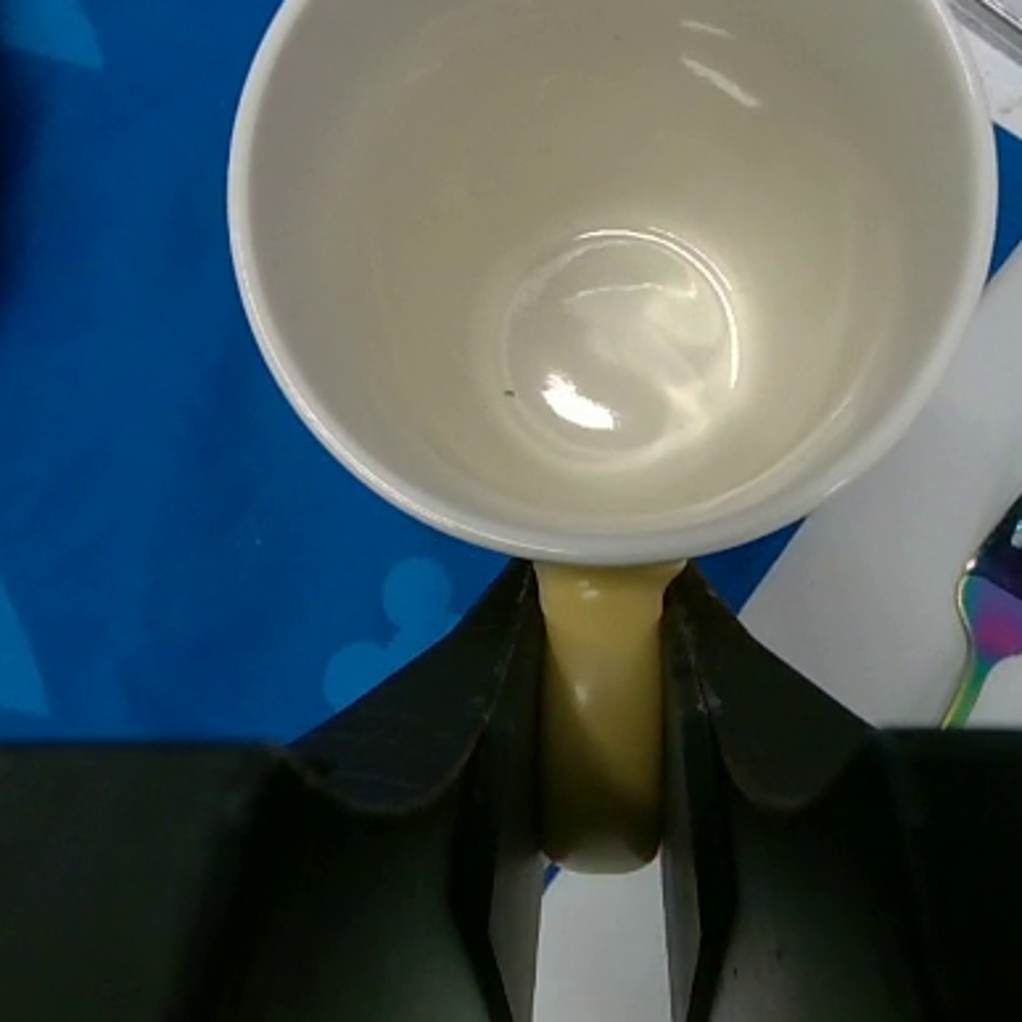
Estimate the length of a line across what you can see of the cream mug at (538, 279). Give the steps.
Actual span ≈ 7.3 cm
Endpoints: (240, 99), (860, 473)
Span in pixels = √((860 - 240)² + (473 - 99)²) = 724 px
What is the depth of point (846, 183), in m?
0.12
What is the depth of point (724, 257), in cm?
14.6
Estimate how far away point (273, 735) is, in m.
0.22
